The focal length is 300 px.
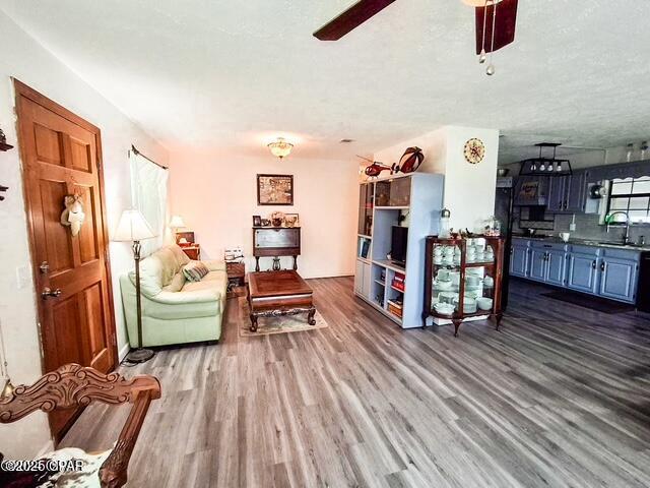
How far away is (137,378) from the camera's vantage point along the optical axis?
46.8 inches

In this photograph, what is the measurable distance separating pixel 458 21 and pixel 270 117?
216 cm

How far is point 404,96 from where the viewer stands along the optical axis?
2.62 m

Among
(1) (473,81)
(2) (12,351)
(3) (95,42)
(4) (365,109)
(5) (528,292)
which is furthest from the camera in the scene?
(5) (528,292)

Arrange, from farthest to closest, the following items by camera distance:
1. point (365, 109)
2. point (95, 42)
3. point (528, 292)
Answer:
point (528, 292), point (365, 109), point (95, 42)

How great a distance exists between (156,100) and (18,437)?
8.67ft

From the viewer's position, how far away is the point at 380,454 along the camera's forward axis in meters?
1.80

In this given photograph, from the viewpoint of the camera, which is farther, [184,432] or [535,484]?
[184,432]

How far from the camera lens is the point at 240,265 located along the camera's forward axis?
5.41m

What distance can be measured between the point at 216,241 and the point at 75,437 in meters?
4.13

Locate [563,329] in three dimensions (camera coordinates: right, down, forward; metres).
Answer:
(2.94, 1.06, 3.71)

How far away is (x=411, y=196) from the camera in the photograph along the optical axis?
3609 mm

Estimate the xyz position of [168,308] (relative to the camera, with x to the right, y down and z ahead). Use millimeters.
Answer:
(-1598, 657, 3064)

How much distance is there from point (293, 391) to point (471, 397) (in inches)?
55.7

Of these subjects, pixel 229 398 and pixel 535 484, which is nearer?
pixel 535 484

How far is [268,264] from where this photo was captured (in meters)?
6.09

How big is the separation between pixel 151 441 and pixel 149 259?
1902 millimetres

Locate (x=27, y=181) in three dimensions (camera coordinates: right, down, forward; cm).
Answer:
(-166, -35, 168)

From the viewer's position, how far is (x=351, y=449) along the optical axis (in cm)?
184

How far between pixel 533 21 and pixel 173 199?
5506 mm

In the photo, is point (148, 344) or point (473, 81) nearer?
point (473, 81)

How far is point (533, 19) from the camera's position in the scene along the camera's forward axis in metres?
1.53

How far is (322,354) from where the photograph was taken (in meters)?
3.06
